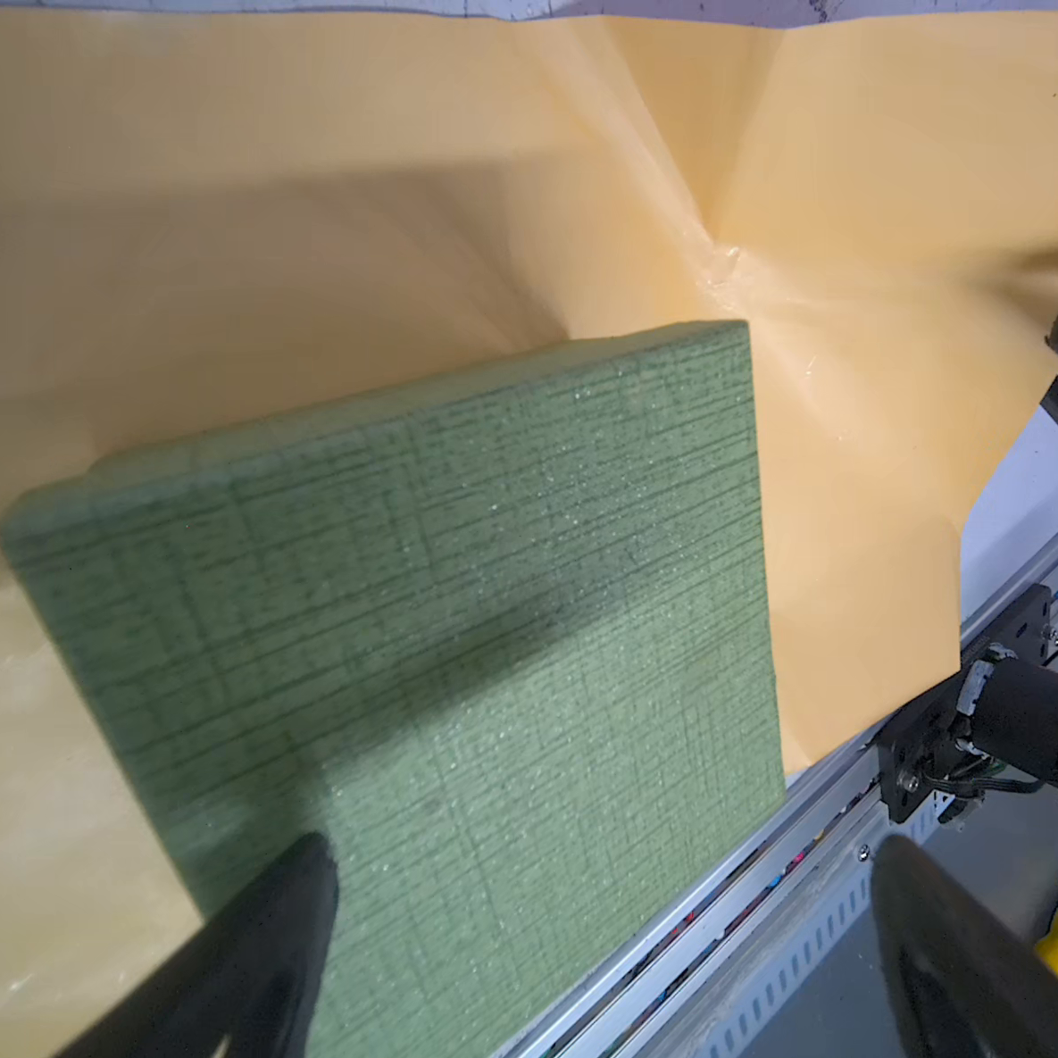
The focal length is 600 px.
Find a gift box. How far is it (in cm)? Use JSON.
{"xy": [419, 602], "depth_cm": 10.3}
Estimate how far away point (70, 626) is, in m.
0.08
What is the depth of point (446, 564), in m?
0.10
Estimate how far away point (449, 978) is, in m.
0.12
